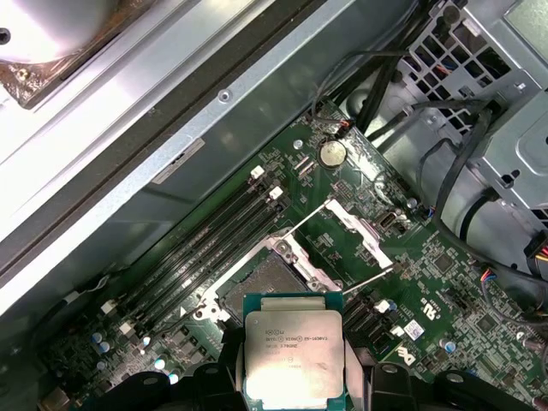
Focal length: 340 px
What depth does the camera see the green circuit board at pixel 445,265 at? Around 27 centimetres
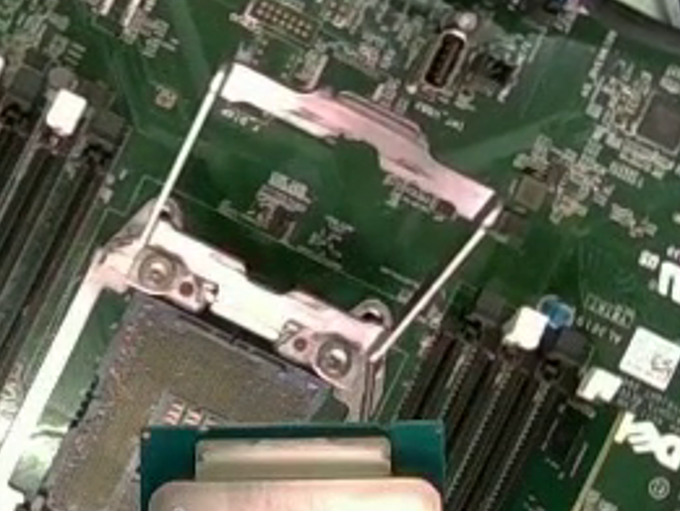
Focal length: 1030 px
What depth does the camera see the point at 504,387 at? Around 25 centimetres
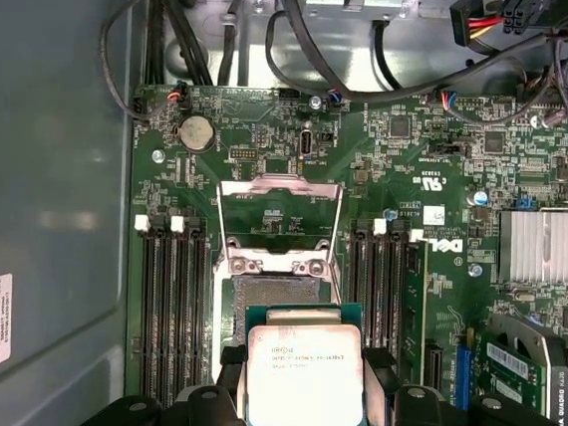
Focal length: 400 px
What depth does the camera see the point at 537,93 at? Around 23 centimetres
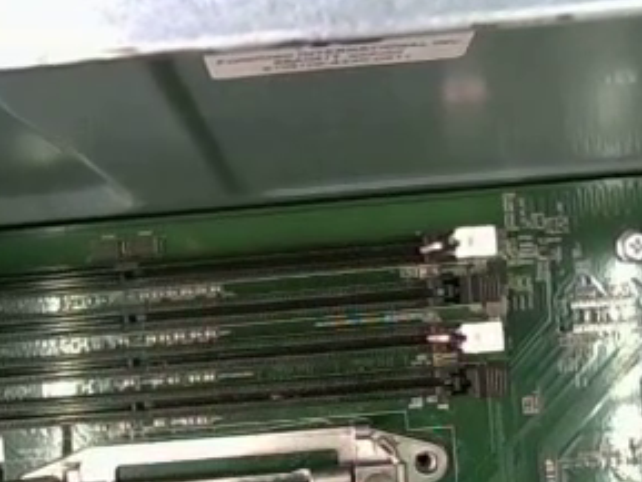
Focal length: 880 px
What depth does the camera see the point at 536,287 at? Around 21 centimetres
